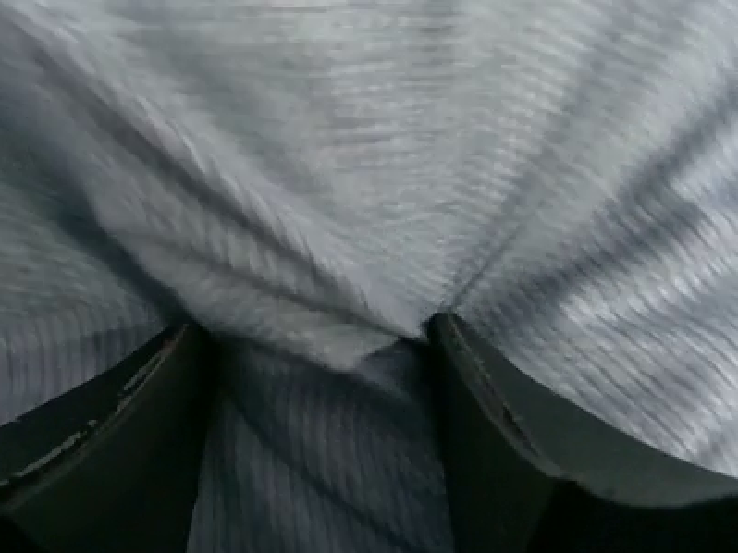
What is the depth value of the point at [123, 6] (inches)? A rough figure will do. approximately 4 in
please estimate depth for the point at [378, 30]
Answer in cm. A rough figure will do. approximately 12 cm
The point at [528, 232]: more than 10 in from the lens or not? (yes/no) no
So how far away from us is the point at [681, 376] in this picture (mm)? approximately 142 mm
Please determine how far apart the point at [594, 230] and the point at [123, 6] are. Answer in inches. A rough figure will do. approximately 4 in
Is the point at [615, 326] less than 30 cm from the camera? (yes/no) yes
